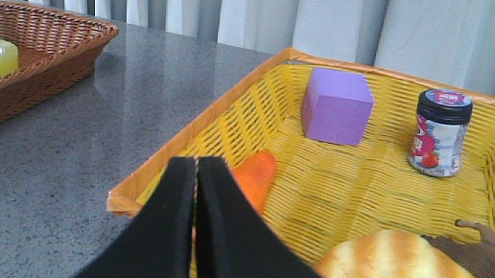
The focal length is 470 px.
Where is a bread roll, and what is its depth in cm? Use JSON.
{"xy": [392, 266], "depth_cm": 29.7}
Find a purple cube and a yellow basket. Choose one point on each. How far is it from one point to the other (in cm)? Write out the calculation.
Purple cube: at (337, 104), depth ≈ 49.4 cm
Yellow basket: at (335, 193), depth ≈ 44.0 cm
Offset in the image plane ≈ 8.1 cm
Depth offset = 49.4 - 44.0 = 5.4 cm
Straight-line distance = sqrt(offset in the image plane^2 + depth offset^2) = sqrt(8.1^2 + 5.4^2) = 9.7 cm
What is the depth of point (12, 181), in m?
0.429
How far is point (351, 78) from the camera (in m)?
0.534
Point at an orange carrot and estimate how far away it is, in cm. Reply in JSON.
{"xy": [253, 175], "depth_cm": 39.4}
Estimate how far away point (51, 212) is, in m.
0.396
